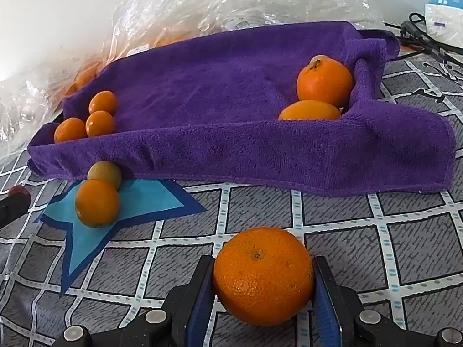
Input: So how far is the orange fruit at (263, 271) from the purple terry towel at (200, 104)?
A: 383 mm
B: 194 mm
Output: B
Input: Tell me how wide the orange fruit at (263, 271) is.
A: 11 mm
B: 17 mm
C: 38 mm
D: 25 mm
Output: C
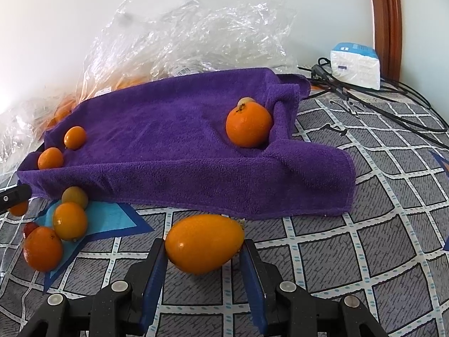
Input: So how far is the oval yellow fruit at (200, 242) from the purple towel at (158, 146)?
A: 155 mm
B: 73 mm
Output: A
Input: Tell me how wide the oval yellow fruit at (200, 242) is.
A: 57 mm
B: 39 mm
Output: B
